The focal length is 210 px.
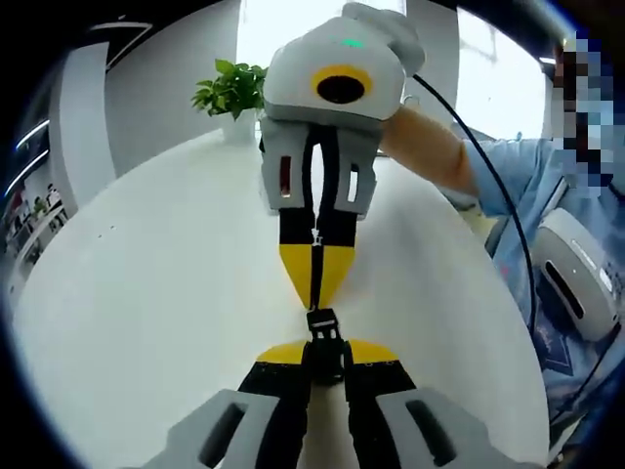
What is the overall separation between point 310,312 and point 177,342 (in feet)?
0.346

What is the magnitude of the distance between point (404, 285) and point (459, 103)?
2471mm

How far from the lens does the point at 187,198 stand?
0.962 feet

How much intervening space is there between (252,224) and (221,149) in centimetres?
53.2

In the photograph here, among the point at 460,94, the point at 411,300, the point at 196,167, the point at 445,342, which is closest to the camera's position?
the point at 445,342

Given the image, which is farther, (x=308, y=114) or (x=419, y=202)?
(x=419, y=202)

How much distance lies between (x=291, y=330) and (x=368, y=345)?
5.8 cm

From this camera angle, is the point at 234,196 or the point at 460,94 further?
the point at 460,94

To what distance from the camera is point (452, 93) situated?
4.529ft

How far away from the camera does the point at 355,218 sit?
0.423 feet

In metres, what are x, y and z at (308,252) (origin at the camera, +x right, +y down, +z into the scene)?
(-0.008, 0.004, 0.124)

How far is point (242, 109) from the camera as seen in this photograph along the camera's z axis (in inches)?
22.30

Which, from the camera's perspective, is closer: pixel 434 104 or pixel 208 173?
pixel 208 173

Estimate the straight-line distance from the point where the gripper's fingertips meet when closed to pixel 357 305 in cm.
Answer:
4.0

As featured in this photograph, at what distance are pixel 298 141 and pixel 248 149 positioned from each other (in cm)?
52.7

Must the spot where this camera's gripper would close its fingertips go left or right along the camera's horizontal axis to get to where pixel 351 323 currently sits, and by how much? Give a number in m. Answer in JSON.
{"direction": "right", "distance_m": 0.023}

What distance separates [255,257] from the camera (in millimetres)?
189

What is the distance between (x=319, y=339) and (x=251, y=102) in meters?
0.777

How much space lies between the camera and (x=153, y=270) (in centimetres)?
16.6

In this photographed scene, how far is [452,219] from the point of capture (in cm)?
25.4

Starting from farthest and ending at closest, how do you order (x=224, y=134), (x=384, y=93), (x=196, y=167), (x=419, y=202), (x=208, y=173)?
(x=224, y=134), (x=196, y=167), (x=208, y=173), (x=419, y=202), (x=384, y=93)

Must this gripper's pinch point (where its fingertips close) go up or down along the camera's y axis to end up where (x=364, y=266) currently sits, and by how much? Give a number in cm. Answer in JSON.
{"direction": "up", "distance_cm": 3.2}

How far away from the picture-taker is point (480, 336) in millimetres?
118

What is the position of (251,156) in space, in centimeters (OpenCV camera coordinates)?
(-18.0, -22.8, 47.6)

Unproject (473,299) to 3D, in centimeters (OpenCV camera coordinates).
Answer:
(13.9, 4.9, 14.7)

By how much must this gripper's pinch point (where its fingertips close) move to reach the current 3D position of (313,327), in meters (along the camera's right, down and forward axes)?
(-0.002, 0.003, 0.002)

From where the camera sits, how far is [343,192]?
0.127m
